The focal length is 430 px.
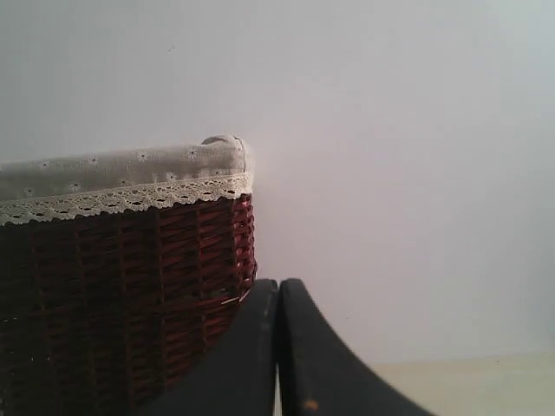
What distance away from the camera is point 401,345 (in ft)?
2.309

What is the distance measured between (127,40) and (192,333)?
0.427m

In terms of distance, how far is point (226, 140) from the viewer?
0.427 meters

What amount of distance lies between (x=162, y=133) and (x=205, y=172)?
252 mm

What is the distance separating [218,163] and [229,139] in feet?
0.088

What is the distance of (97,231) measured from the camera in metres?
0.431

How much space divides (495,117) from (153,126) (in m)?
0.523

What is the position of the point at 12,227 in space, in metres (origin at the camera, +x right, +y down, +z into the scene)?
(-0.261, 0.036, 0.429)

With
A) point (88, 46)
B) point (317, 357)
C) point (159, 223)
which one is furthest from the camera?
point (88, 46)

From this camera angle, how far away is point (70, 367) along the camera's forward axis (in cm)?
45.3

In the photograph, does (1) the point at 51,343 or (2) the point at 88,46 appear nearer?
(1) the point at 51,343

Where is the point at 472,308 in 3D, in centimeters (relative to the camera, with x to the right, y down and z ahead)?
(31.8, 18.9, 69.6)

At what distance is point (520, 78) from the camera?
656 mm

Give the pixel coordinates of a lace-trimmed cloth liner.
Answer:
(121, 178)

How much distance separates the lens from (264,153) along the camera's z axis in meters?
0.659

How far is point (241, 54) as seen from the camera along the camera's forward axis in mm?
637

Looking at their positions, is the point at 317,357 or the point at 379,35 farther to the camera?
the point at 379,35

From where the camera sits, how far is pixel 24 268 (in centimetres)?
43.7
